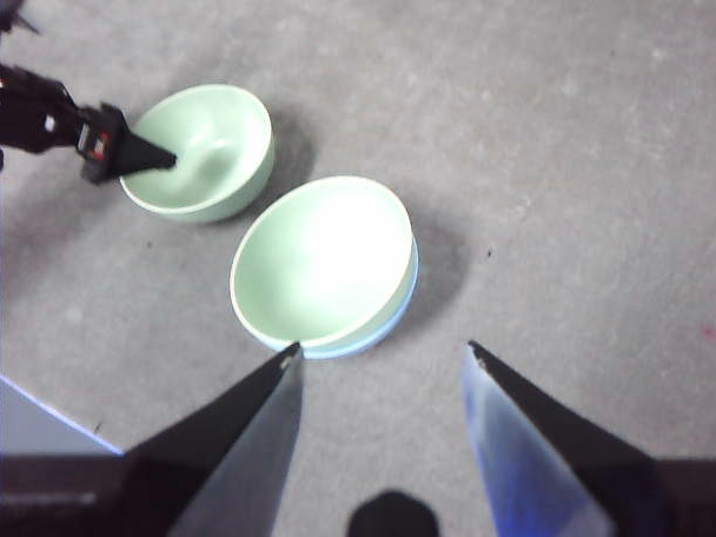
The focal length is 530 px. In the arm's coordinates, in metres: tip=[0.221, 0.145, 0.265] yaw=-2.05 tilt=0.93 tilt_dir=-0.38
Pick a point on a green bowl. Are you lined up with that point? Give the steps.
Green bowl: at (214, 127)
Going straight down, the gripper lands at: (431, 495)
Offset right in the picture ≈ -0.187 m
Offset up in the picture ≈ 0.315 m
Picture right, in the arm's axes = (cos(yaw), sin(yaw)) = (cos(-2.05), sin(-2.05)) = (-0.461, -0.887)
Picture up, in the arm's axes = (-sin(yaw), cos(yaw)) = (0.887, -0.461)
Move = offset right × picture right + offset up × picture up = -0.187 × (-0.461, -0.887) + 0.315 × (0.887, -0.461) = (0.366, 0.021) m
Goal = tip + move = (0.221, 0.145) + (0.366, 0.021) = (0.587, 0.166) m
Length of the move = √(0.366² + 0.021²) = 0.367 m
Lined up (within 0.02 m)? 0.367 ≥ 0.02, so no
